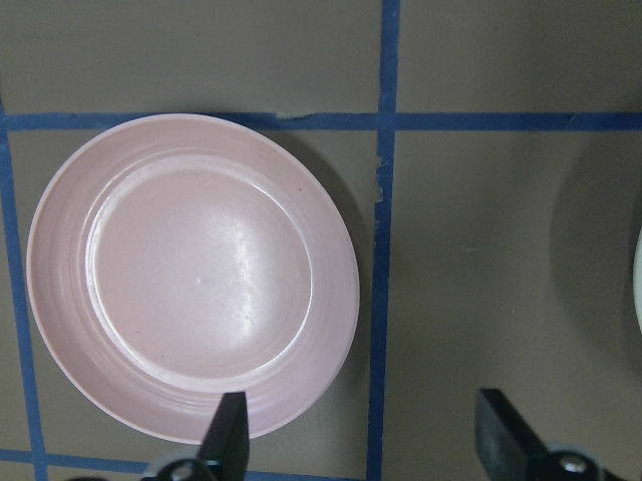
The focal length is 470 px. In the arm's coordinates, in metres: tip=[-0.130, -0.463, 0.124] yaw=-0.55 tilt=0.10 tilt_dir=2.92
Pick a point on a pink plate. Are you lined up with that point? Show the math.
Pink plate: pixel (193, 278)
Spot straight below the gripper: (365, 303)
Error right in the picture ≈ -0.109 m
Error up in the picture ≈ 0.017 m
Picture right, in the arm's axes = (cos(yaw), sin(yaw)) = (cos(-0.55), sin(-0.55)) = (0.853, -0.523)
Picture up, in the arm's axes = (-sin(yaw), cos(yaw)) = (0.523, 0.853)
Move = error right · picture right + error up · picture up = -0.109 · (0.853, -0.523) + 0.017 · (0.523, 0.853) = (-0.084, 0.072) m
Goal = tip + move = (-0.130, -0.463) + (-0.084, 0.072) = (-0.214, -0.391) m
Length of the move = √((-0.084)² + 0.072²) = 0.111 m
Lined up (within 0.02 m)? 0.111 ≥ 0.02, so no
